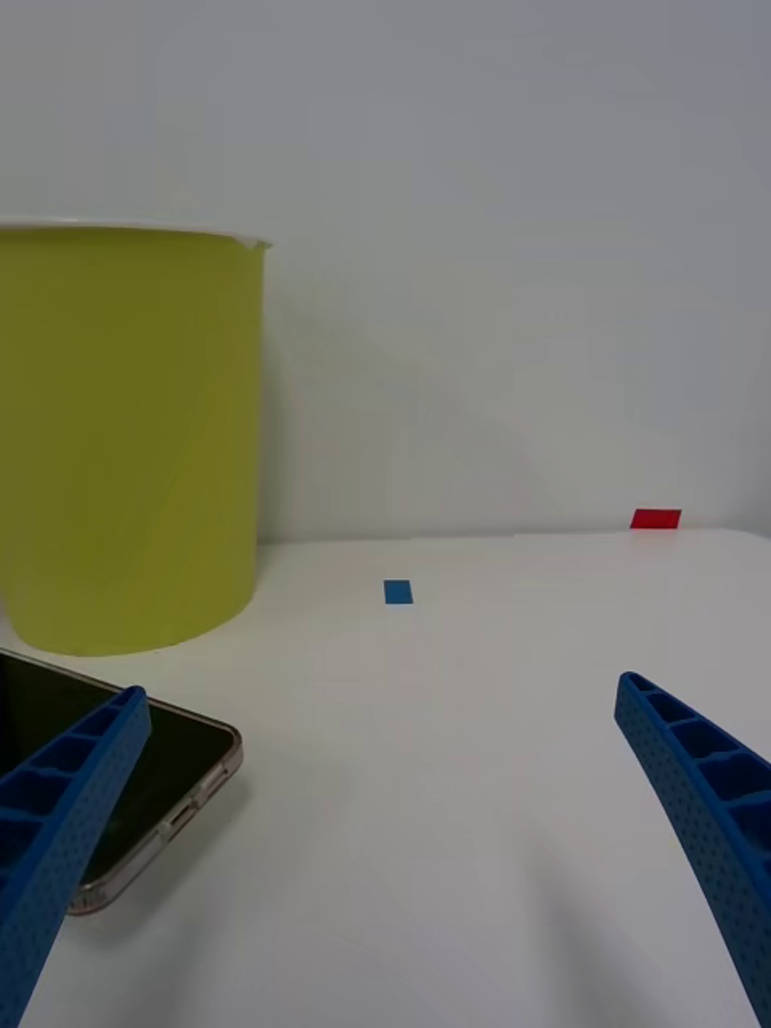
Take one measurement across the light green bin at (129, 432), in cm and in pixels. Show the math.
Physical span ≈ 23.0 cm
Edge pixels: (133, 228), (133, 652)
Apparent span = 652 − 228 = 424 px
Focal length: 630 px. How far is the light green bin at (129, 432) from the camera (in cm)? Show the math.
Distance = focal length × physical span / apparent span = 630 × 23.0 / 424 = 34.2 cm
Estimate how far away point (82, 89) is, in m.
0.416
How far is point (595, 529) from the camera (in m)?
0.567
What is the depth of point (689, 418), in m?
0.541
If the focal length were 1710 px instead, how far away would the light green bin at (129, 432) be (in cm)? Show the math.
Distance = focal length × physical span / apparent span = 1710 × 23.0 / 424 = 92.8 cm
